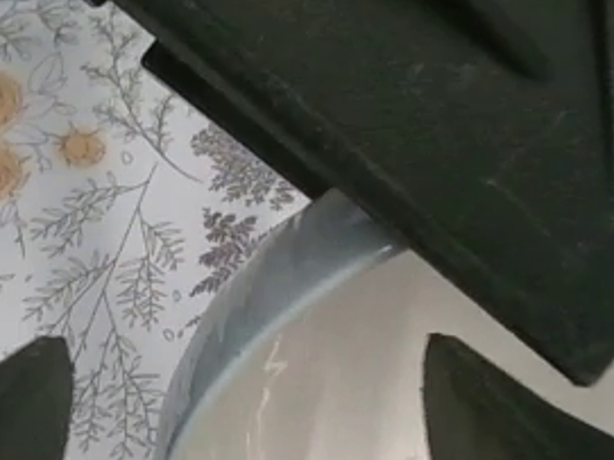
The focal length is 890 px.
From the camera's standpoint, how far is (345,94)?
94mm

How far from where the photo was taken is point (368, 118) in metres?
0.10

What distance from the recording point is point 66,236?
35.3 cm

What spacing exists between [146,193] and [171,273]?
4.0 cm

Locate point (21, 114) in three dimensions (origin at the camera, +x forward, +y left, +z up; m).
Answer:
(0.388, 0.127, 0.051)

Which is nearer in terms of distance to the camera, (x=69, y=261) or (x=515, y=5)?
(x=515, y=5)

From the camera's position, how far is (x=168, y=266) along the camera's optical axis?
0.35 m

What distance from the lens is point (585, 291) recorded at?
0.10 meters

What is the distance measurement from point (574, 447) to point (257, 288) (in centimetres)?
4.5

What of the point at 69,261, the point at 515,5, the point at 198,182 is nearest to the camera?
the point at 515,5

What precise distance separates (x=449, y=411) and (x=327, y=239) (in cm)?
3.5

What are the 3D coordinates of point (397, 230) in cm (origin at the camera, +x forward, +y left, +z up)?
(9.9, -1.0, 0.0)

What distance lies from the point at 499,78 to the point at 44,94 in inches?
12.99

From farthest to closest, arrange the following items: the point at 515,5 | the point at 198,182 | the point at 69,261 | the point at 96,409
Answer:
the point at 198,182 > the point at 69,261 > the point at 96,409 > the point at 515,5

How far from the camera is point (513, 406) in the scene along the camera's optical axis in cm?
10.9

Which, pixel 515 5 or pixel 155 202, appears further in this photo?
pixel 155 202

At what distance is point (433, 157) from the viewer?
0.322 ft

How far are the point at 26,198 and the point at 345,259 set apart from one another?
280mm

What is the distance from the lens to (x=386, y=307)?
0.520ft

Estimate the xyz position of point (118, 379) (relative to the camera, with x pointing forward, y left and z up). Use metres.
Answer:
(0.320, 0.069, -0.054)

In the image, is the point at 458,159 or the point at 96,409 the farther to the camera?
the point at 96,409

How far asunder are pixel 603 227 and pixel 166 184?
28.1 centimetres

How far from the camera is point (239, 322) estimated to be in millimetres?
117
